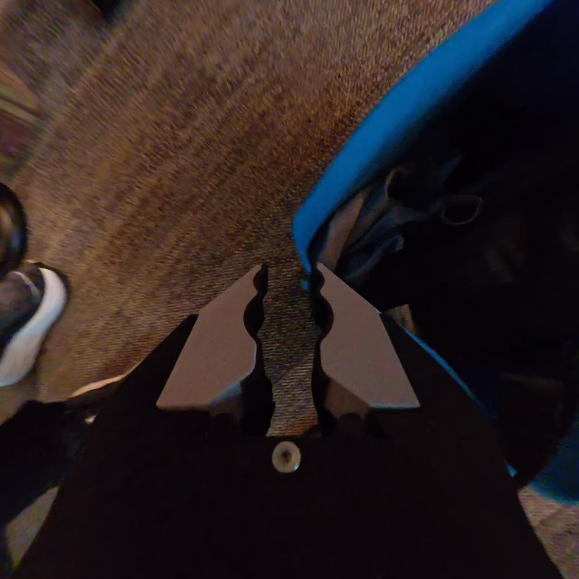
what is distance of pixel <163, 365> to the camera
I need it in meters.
0.075 meters

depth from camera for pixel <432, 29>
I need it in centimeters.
42.6 centimeters

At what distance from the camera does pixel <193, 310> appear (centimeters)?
51.8 centimeters

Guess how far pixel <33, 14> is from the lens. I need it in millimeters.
530 millimeters

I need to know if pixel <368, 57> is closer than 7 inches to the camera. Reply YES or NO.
NO

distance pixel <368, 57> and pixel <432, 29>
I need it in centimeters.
11.3 centimeters

